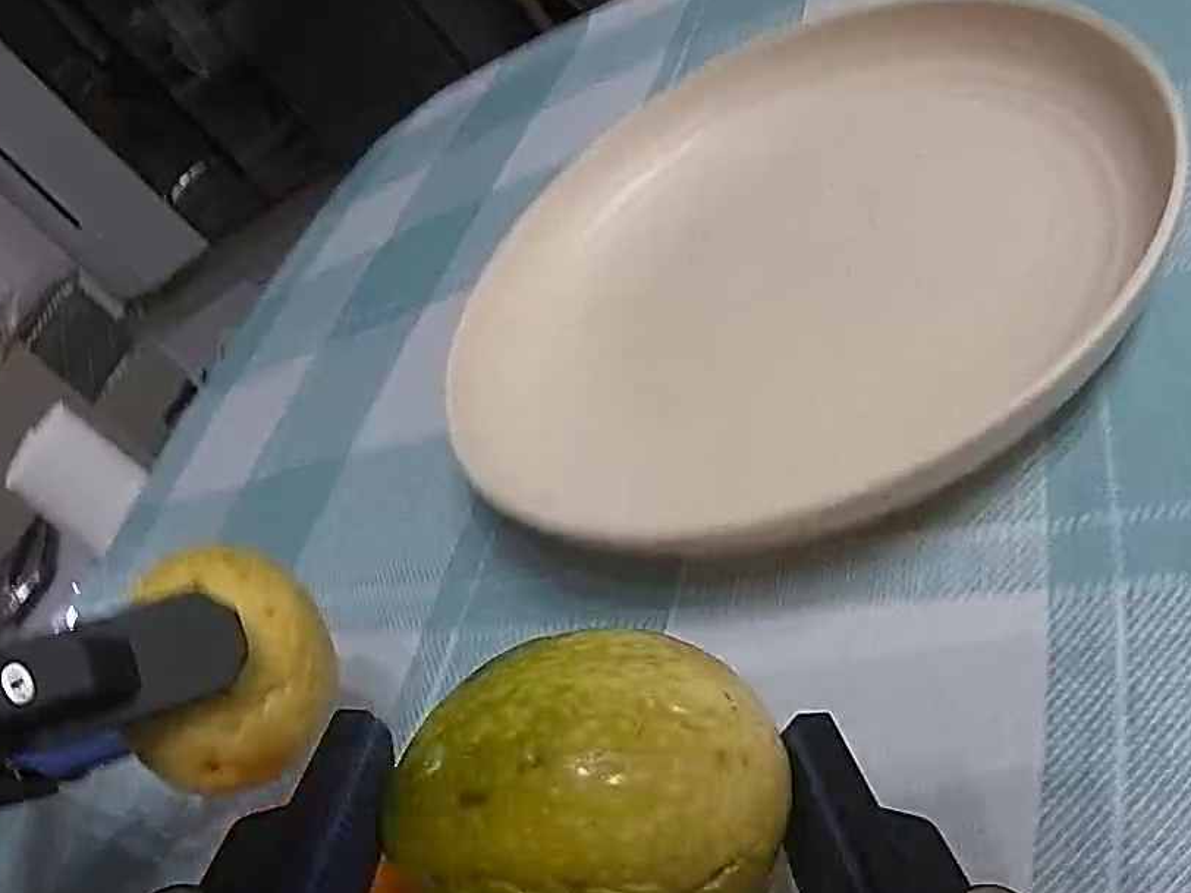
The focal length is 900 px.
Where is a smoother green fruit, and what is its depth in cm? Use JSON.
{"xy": [584, 817], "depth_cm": 9.7}
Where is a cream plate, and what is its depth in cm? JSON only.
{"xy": [829, 273], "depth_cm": 21.0}
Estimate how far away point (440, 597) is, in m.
0.23
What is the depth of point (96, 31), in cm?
222.5
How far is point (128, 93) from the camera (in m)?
2.43
